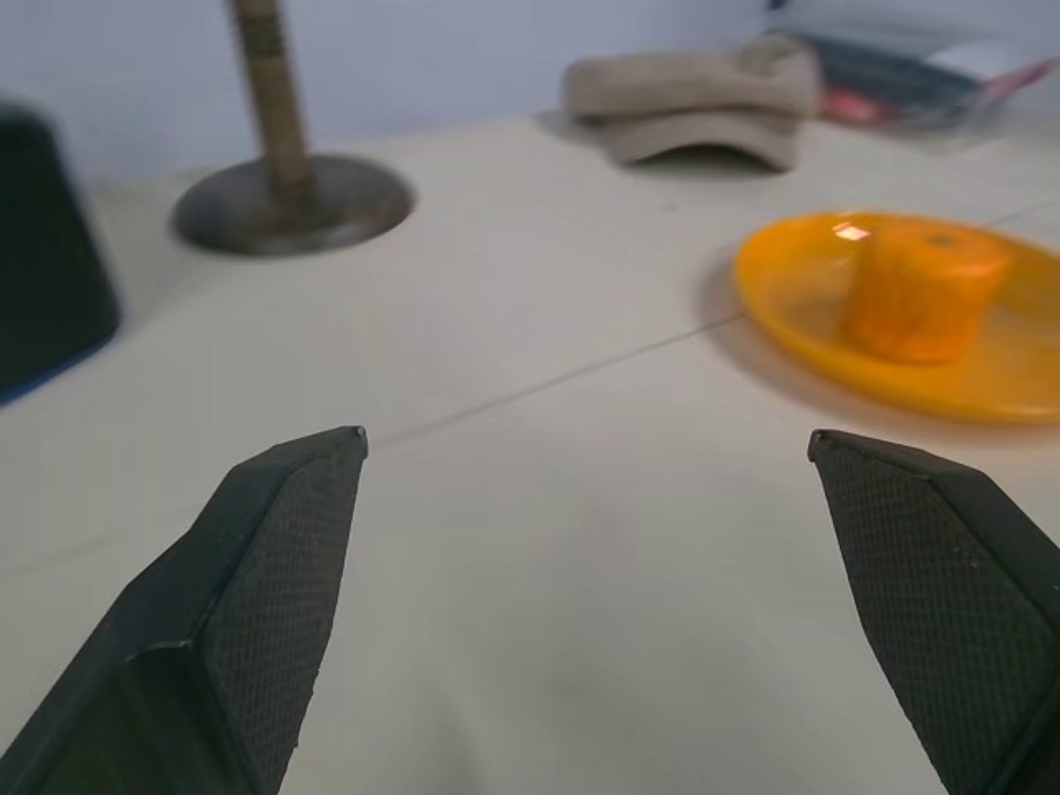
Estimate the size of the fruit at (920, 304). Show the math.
Actual size ≈ 6.5 cm
Edge pixels: (905, 362), (943, 225)
Size in pixels = √((943 - 905)² + (362 - 225)²) = 142 px
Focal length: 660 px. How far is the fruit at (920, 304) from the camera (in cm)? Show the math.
Depth = focal length × actual size / size in pixels = 660 × 6.5 / 142 = 30.2 cm
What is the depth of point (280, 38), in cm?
39.6
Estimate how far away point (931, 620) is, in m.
0.073
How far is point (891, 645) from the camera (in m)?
0.081
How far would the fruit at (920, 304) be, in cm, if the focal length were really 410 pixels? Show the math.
Depth = focal length × actual size / size in pixels = 410 × 6.5 / 142 = 18.8 cm
